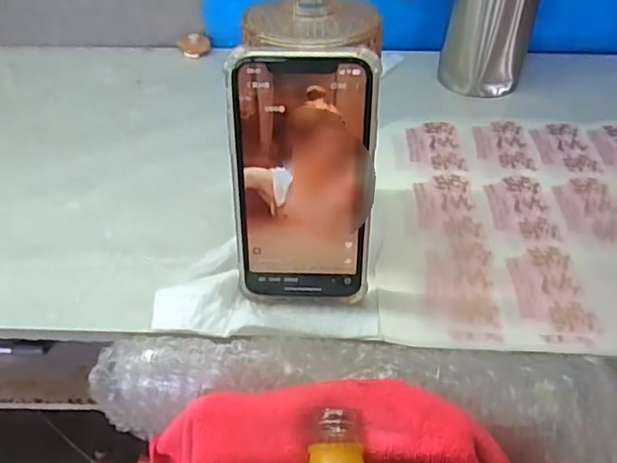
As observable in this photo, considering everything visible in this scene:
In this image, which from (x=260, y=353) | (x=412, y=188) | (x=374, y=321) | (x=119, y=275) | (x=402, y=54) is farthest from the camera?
(x=402, y=54)

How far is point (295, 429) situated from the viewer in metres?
0.277

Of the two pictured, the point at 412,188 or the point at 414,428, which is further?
the point at 412,188

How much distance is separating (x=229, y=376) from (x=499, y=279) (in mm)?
188

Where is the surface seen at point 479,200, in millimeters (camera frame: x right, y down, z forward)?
(131, -23, 447)

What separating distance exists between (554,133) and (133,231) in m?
0.372

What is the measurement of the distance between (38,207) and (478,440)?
0.356 meters

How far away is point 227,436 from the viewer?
0.895 feet

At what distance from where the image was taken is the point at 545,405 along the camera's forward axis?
302mm

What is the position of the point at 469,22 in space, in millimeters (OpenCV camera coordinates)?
(151, -197, 550)

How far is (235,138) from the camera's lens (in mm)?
318

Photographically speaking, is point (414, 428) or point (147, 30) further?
point (147, 30)

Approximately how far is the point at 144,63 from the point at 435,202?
380 mm

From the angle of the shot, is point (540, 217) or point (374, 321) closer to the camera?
point (374, 321)

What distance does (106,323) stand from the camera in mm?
363

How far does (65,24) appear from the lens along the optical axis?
666 millimetres

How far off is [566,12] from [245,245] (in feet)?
1.664

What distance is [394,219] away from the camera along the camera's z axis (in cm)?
42.9

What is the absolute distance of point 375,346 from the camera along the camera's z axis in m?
0.337

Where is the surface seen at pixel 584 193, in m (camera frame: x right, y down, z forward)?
(0.214, -0.029, 0.455)

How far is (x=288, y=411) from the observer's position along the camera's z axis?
0.281 metres

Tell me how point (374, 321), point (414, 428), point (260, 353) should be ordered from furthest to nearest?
point (374, 321)
point (260, 353)
point (414, 428)

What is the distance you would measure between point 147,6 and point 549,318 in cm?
54.5
